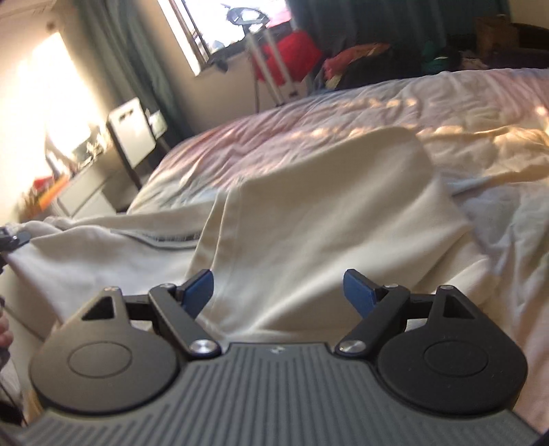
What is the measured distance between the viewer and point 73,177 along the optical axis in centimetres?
100.1

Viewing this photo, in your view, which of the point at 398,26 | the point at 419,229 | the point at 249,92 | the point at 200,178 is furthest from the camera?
the point at 249,92

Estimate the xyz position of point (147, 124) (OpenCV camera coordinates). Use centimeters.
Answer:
(-84.0, -56.7, 139.6)

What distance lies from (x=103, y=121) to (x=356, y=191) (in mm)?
2090

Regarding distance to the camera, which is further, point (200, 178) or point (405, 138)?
point (200, 178)

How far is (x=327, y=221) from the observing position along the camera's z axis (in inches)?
9.45

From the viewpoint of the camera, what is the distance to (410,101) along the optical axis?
1.492 feet

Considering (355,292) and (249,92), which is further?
(249,92)

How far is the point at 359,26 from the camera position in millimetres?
1178

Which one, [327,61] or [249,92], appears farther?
[249,92]

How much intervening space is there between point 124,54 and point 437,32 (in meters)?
2.197

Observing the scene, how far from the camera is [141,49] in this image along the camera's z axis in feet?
4.614

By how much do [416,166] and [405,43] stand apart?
152.9 cm

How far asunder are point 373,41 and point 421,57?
0.442m

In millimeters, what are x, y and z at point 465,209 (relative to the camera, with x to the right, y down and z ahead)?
(199, -5, 224)

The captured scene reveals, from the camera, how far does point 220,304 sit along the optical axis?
228 millimetres

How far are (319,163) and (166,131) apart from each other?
1873 mm

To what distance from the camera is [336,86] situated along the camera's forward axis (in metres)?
1.111

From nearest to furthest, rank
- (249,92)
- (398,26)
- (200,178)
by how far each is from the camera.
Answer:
(200,178)
(398,26)
(249,92)

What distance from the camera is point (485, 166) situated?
258mm

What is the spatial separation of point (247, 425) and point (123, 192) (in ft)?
5.852

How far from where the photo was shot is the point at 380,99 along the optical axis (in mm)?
507

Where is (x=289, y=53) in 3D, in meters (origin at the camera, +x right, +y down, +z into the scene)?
(0.048, -0.814, 1.118)
